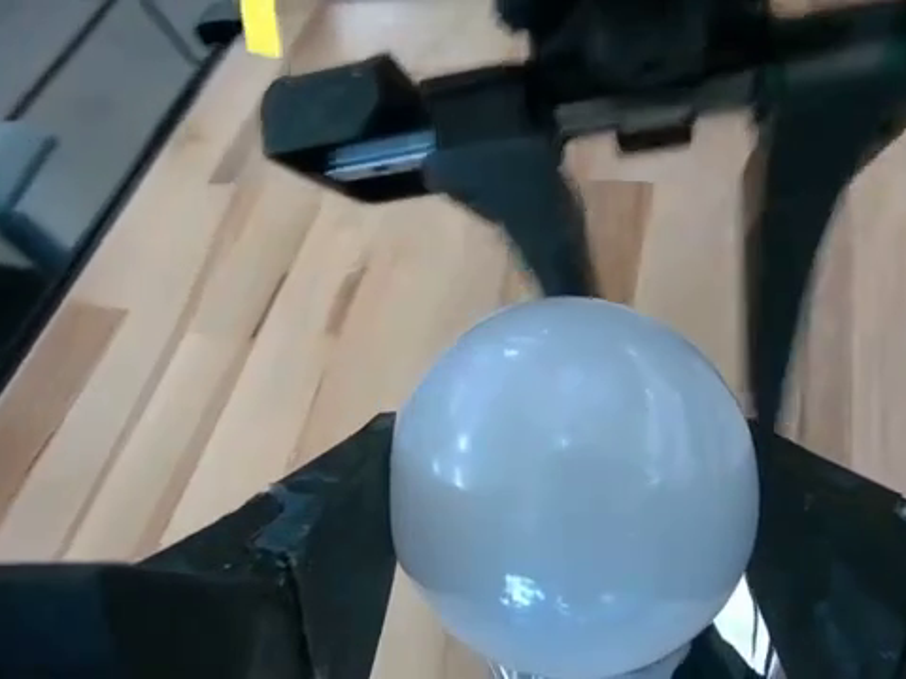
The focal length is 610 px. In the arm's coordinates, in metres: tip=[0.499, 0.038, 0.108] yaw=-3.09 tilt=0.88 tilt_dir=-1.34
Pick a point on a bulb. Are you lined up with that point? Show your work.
Bulb: at (574, 472)
Going straight down, the gripper lands at: (569, 444)
Error right in the picture ≈ 0.004 m
Error up in the picture ≈ -0.014 m
Picture right, in the arm's axes = (cos(yaw), sin(yaw)) = (cos(-3.09), sin(-3.09)) = (-0.999, -0.052)
Picture up, in the arm's axes = (-sin(yaw), cos(yaw)) = (0.052, -0.999)
Move = error right × picture right + error up × picture up = 0.004 × (-0.999, -0.052) + (-0.014) × (0.052, -0.999) = (-0.005, 0.014) m
Target = tip + move = (0.499, 0.038) + (-0.005, 0.014) = (0.494, 0.052) m
Distance to move = √((-0.005)² + 0.014²) = 0.015 m
Lined up (within 0.02 m)? 0.015 < 0.02, so yes
